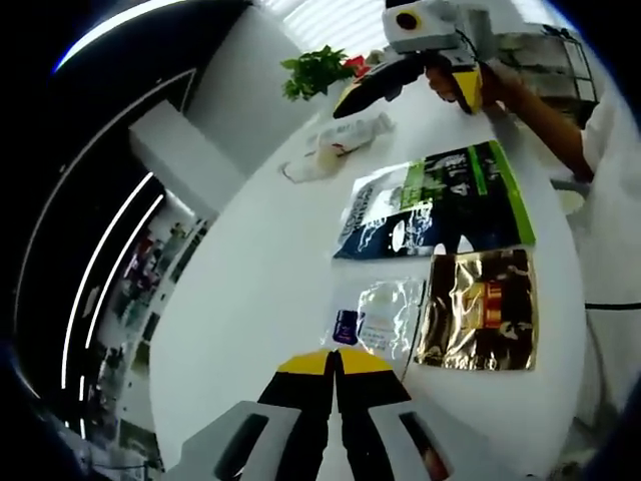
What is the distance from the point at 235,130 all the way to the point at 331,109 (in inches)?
109.71

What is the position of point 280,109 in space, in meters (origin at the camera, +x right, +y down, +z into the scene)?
(-0.667, -1.908, 2.296)

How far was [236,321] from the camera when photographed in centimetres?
22.9

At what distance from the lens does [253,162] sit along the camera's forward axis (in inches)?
127.93

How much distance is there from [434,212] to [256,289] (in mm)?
207

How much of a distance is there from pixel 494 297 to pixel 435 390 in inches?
2.15

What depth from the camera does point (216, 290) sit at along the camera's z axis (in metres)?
0.34

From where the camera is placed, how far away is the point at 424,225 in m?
0.14

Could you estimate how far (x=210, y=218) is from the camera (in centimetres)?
276.7

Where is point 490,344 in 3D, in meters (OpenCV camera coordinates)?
(0.074, 0.042, 0.072)

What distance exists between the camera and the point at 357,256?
166 millimetres

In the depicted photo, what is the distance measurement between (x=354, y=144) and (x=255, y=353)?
11.53 inches

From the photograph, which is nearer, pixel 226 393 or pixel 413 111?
pixel 226 393

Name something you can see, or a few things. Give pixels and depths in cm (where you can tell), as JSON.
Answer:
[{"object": "green plant", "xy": [315, 70], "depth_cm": 68.4}, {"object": "gold foil packet", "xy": [481, 309], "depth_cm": 8.4}, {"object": "crumpled clear wrapper", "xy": [336, 145]}, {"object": "white table", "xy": [260, 271], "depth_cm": 26.3}, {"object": "clear sachet", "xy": [381, 316]}]

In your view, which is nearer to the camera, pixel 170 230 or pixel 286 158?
pixel 286 158

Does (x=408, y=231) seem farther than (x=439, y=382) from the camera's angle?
Yes

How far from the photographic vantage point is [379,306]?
0.421ft

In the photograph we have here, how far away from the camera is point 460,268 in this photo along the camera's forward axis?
10.5 cm
